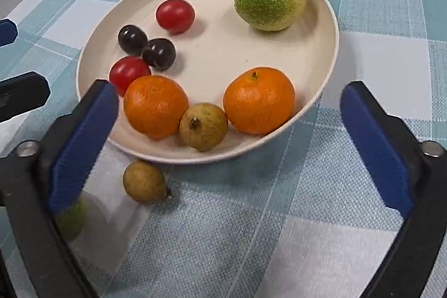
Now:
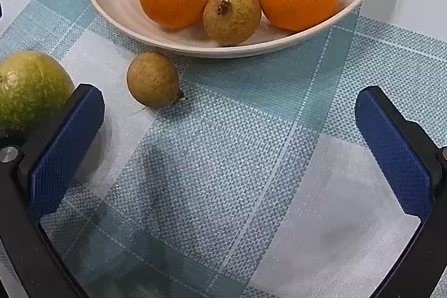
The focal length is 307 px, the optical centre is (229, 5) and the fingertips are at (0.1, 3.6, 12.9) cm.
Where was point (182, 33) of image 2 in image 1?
[165, 140]
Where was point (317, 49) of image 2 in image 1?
[281, 145]
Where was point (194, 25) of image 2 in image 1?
[173, 135]
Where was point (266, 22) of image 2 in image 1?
[233, 128]
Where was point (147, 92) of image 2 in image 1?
[140, 194]
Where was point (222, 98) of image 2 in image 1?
[203, 193]
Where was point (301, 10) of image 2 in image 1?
[260, 120]
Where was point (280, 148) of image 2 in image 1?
[253, 230]
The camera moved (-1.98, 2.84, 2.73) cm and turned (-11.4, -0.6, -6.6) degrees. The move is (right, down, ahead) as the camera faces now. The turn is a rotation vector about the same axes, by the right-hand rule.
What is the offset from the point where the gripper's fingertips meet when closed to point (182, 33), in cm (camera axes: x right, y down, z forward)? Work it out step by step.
Same point in image 1: (165, 140)
Lens distortion: too large to triangulate
Depth ≈ 15.9 cm
Right of the camera = (x - centre x) · depth / focal length = (182 - 229) · 15.9 / 307 = -2.4 cm
Down from the camera = (y - centre y) · depth / focal length = (33 - 5) · 15.9 / 307 = 1.5 cm
Offset = (right, down, depth) - fingertips = (-2.4, 1.5, 15.9) - (0.1, 3.6, 12.9) = (-2.5, -2.1, 3.0) cm
If I closed now, would that point be between the fingertips? no
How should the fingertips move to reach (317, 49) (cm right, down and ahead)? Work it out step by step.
Same point in image 1: (281, 145)
Lens distortion: significant, but it mostly cancels in the depth
With the camera's turn undone = (281, 145) rotated by (11.4, 0.6, 6.6) degrees = (269, 82)
Disparity in x = 269 - 317 = -48 px
Pixels from centre = 269 - 229 = 40 px
Depth = (focal length · move right - pixels from centre · move ahead) / disparity = (307 · (-1.98) - 40 · 2.73) / (-48) = (-607.86 - 109.2) / (-48) = -717.06 / (-48) = 14.9 cm
Right of the camera ≈ 4.5 cm
Down from the camera ≈ 2.2 cm
Offset = (right, down, depth) - fingertips = (4.5, 2.2, 14.9) - (0.1, 3.6, 12.9) = (4.4, -1.4, 2.0) cm
If I closed now, would that point be between the fingertips? no
